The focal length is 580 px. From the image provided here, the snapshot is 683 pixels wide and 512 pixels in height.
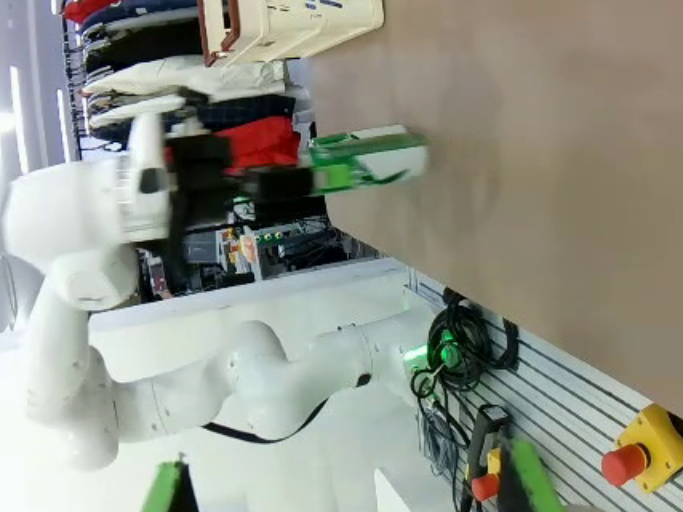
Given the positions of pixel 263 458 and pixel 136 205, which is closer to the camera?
pixel 136 205

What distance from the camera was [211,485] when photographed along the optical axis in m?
2.01

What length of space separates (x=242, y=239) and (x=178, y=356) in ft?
4.86

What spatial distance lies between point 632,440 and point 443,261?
32.0 cm

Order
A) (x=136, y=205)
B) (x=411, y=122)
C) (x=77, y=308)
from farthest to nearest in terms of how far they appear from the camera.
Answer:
(x=411, y=122) > (x=77, y=308) > (x=136, y=205)

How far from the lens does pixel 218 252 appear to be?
3796mm

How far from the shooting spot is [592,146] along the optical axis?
422 mm

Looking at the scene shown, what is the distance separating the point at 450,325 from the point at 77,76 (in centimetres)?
172.3

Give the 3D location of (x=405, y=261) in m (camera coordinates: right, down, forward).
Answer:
(0.092, 0.008, 0.829)

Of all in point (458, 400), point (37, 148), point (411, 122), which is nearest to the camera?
point (411, 122)

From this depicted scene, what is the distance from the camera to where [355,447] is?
2167 mm

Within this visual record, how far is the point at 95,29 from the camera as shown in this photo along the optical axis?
6.117ft

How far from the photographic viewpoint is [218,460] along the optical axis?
2012 millimetres

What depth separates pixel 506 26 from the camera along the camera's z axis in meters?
0.49

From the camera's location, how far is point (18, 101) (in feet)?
16.40

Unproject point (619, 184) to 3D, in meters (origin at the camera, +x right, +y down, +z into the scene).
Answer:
(0.212, -0.056, 0.402)

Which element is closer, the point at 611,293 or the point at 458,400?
the point at 611,293

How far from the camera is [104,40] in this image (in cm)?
189.4

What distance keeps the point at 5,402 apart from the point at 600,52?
207.0 cm

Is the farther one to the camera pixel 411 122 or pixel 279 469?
pixel 279 469

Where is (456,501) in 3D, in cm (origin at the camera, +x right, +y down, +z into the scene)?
(22.9, 48.9, 106.0)

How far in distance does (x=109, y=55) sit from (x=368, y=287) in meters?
1.33

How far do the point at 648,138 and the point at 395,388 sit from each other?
0.77m
